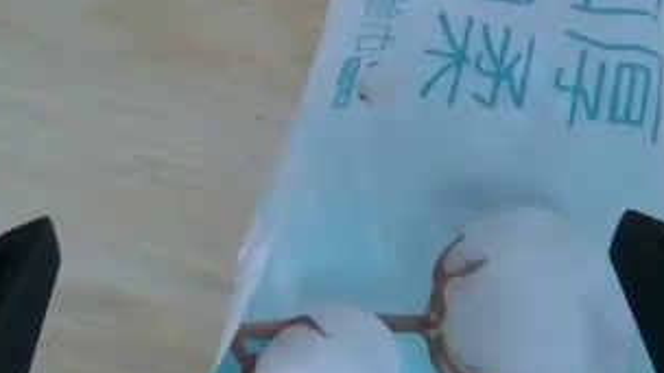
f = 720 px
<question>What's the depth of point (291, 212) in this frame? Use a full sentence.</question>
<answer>From the look of it, point (291, 212) is 16.2 centimeters from the camera.</answer>
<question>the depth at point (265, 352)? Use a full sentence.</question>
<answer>Seen from the camera, point (265, 352) lies at a depth of 14.8 centimeters.</answer>
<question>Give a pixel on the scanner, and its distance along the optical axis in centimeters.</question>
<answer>I'd need a view that shows the scanner, and this one doesn't.</answer>
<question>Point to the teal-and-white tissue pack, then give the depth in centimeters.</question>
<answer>(510, 203), 15.4 centimeters</answer>
